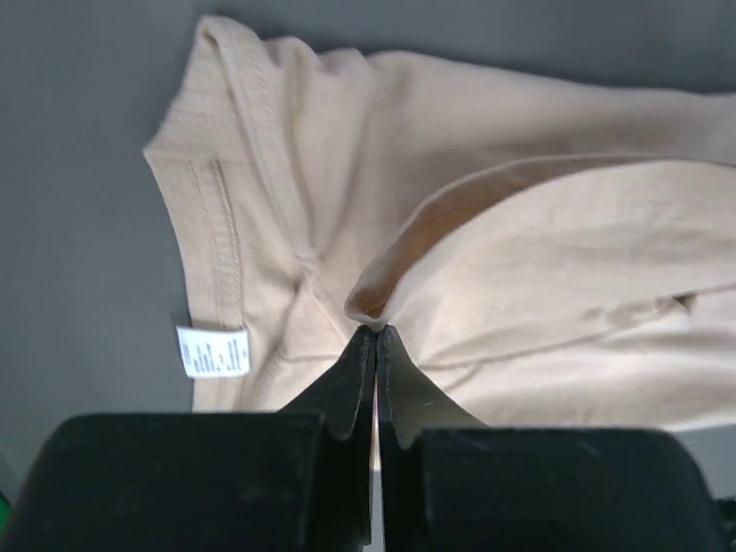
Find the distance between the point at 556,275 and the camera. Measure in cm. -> I'd say 20.5 cm.
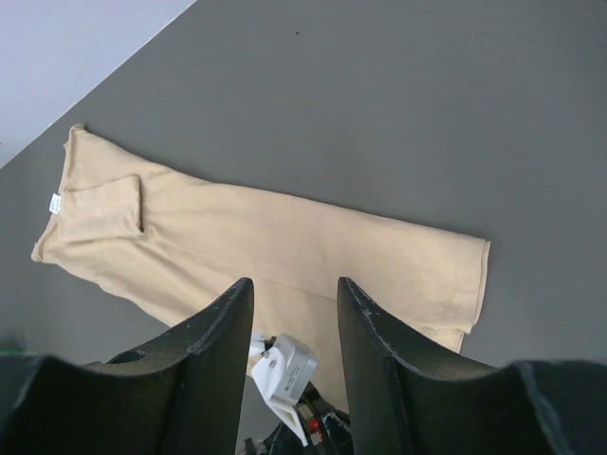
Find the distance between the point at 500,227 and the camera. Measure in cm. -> I'd say 34.0 cm.
